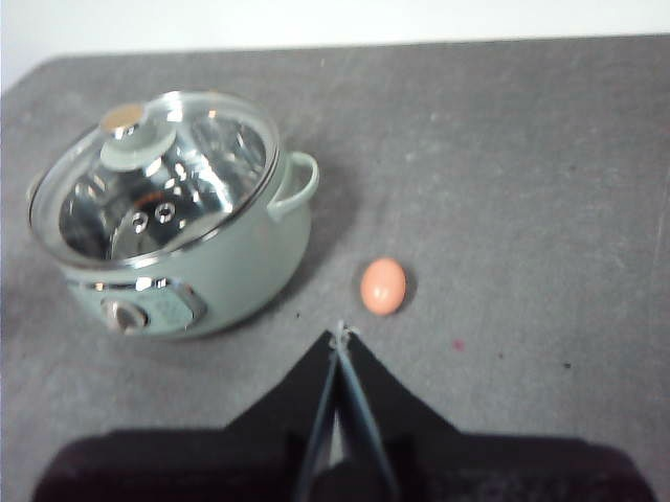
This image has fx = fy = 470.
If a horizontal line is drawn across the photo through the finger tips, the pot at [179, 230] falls above it.
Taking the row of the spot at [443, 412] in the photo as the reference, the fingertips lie above it.
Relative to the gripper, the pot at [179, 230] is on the left.
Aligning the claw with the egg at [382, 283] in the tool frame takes 3.7 cm right and 11.5 cm down.
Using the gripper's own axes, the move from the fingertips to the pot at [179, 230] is 18.2 cm left, 9.9 cm down and 38.4 cm forward.
